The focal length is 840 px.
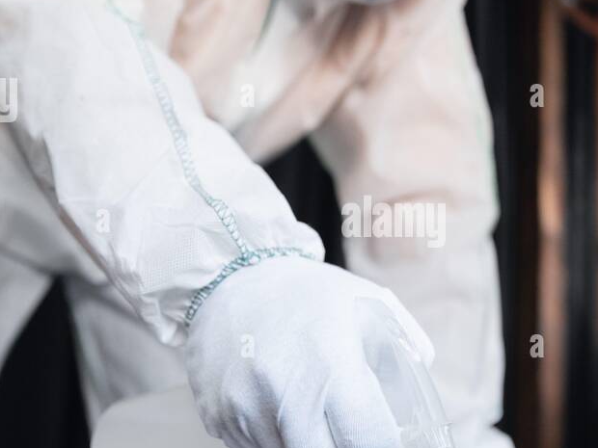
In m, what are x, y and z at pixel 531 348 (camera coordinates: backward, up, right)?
(-2.84, -0.43, 0.81)

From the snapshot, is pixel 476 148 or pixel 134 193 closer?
pixel 134 193

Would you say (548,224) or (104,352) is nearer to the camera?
(104,352)

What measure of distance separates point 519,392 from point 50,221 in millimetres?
2223

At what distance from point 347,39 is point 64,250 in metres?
0.44

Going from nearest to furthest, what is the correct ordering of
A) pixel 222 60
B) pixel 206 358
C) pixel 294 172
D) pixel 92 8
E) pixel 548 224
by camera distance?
pixel 206 358
pixel 92 8
pixel 222 60
pixel 294 172
pixel 548 224

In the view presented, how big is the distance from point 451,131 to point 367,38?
0.17 meters

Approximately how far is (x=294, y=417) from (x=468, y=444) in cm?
50

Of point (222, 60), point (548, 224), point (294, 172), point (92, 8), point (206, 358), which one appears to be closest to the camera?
point (206, 358)

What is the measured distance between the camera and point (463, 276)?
1060 millimetres

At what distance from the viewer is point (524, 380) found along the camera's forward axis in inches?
113

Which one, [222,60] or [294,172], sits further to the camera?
[294,172]

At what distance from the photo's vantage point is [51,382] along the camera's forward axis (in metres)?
1.77

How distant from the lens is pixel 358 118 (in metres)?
1.14

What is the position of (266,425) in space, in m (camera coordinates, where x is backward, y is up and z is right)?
(-0.46, -0.11, -0.02)

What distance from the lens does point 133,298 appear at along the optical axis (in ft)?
1.77

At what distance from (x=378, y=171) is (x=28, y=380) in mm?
1039

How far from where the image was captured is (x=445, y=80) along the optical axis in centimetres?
113

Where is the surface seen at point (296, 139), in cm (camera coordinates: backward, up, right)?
(-114, 11, 0)

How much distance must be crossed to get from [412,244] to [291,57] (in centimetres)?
28

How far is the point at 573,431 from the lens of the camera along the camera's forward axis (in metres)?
3.33

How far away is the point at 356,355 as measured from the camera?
44 cm

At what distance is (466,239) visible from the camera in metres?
1.09
